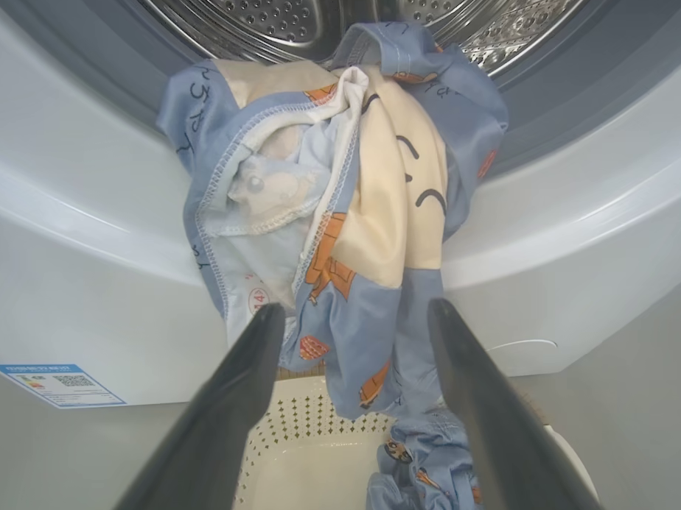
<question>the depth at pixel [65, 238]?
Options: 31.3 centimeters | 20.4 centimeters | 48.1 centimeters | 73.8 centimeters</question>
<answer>20.4 centimeters</answer>
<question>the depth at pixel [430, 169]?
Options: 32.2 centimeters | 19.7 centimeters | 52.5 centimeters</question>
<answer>19.7 centimeters</answer>
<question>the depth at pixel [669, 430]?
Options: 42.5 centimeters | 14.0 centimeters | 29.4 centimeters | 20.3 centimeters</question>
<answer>42.5 centimeters</answer>
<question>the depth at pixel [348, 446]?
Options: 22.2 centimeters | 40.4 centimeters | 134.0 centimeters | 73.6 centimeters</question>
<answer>40.4 centimeters</answer>
